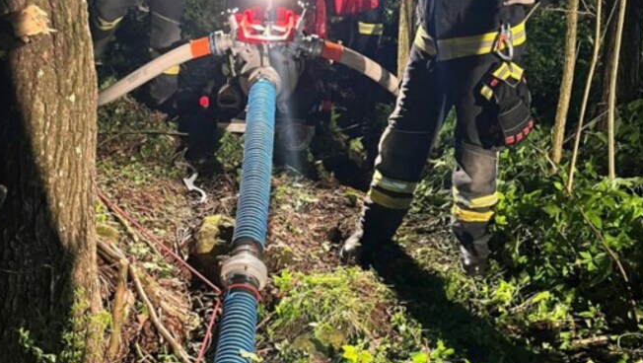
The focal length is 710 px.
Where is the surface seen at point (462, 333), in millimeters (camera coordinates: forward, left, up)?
(3289, -649, -703)

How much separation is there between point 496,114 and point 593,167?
0.95m

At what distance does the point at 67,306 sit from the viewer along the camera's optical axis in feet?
7.99

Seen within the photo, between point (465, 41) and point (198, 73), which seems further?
point (198, 73)

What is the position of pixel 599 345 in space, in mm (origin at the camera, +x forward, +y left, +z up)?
(3122, -1218, -720)

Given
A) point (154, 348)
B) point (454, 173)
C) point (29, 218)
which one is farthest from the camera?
point (454, 173)

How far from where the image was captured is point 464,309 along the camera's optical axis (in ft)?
11.4

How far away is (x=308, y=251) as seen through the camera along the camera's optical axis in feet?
13.0

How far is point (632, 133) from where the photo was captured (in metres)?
4.22

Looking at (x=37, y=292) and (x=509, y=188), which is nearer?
(x=37, y=292)

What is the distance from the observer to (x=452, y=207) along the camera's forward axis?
4119mm

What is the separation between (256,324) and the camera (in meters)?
3.16

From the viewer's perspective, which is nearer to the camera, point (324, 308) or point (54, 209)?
point (54, 209)

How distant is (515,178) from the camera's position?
426cm

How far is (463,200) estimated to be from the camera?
3700 mm

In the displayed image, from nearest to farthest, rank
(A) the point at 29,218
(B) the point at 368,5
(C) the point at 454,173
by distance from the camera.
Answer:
(A) the point at 29,218, (C) the point at 454,173, (B) the point at 368,5

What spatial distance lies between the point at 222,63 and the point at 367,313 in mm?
2815

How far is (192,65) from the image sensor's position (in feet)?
19.0

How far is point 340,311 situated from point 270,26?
1.99 metres

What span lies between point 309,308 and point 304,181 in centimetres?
153

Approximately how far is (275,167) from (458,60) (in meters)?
1.71

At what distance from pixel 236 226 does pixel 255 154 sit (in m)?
0.51

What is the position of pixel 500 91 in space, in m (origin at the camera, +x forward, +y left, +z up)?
(3.38, -0.86, 0.43)
